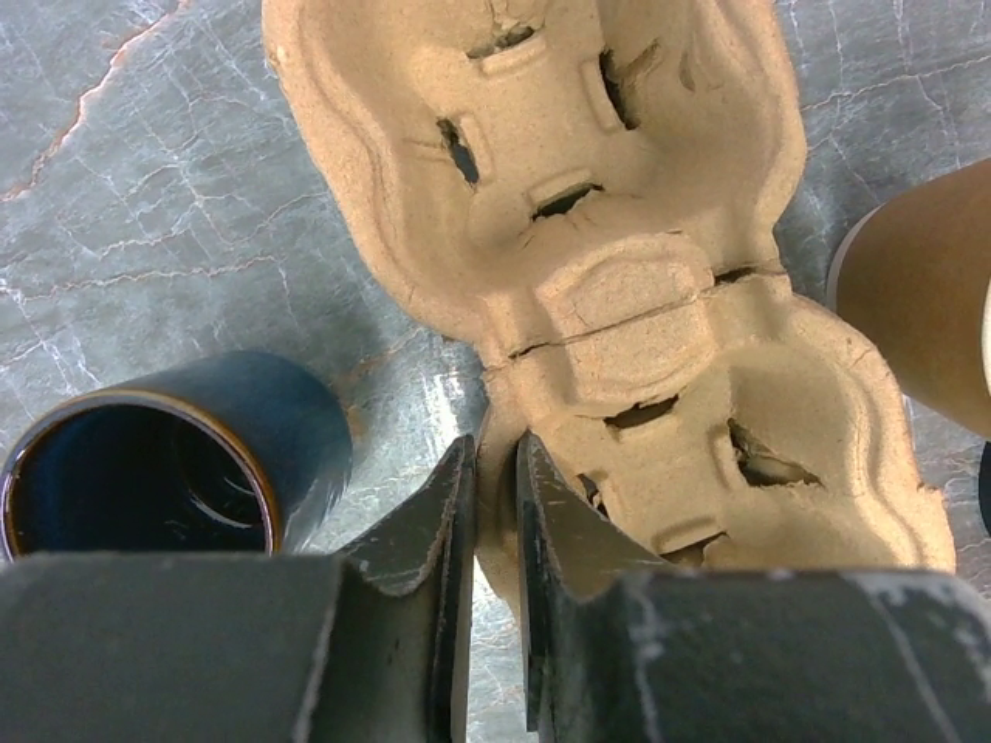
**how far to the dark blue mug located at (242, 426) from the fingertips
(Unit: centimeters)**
Roughly 5.9 centimeters.

